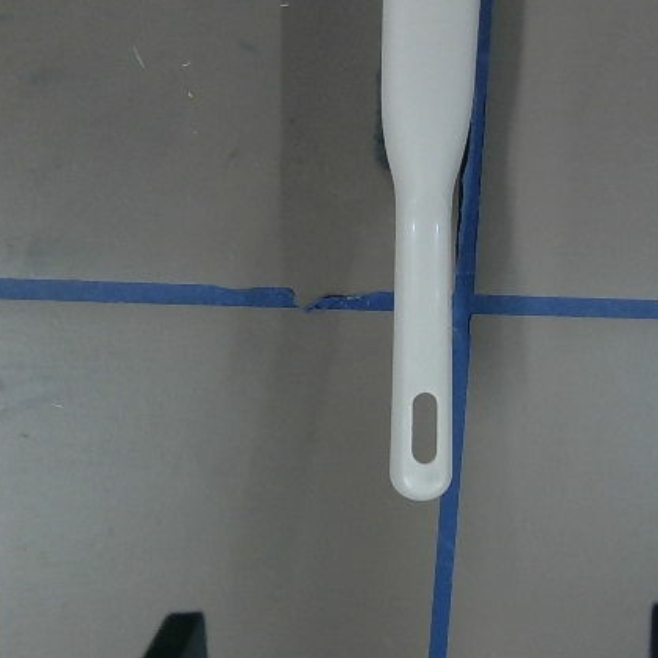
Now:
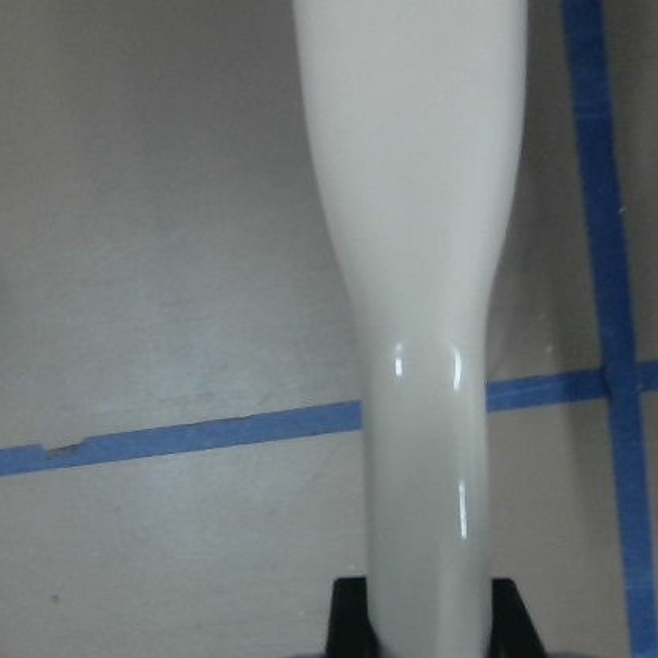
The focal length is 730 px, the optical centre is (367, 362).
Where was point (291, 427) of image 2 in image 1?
out of view
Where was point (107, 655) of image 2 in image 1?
out of view
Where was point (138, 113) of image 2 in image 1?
out of view
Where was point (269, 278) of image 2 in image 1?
out of view
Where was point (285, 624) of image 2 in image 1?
out of view
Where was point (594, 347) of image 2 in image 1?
out of view
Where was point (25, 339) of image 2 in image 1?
out of view
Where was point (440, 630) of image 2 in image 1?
out of view
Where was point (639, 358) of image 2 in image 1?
out of view
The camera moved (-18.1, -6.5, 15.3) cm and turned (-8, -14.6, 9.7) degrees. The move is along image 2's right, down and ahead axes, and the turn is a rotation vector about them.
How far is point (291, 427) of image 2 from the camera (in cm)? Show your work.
In image 1: out of view, so can't triangulate
Depth by eye ≈ 23.5 cm
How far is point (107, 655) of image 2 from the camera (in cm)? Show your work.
In image 1: out of view, so can't triangulate
Depth by eye ≈ 27.6 cm
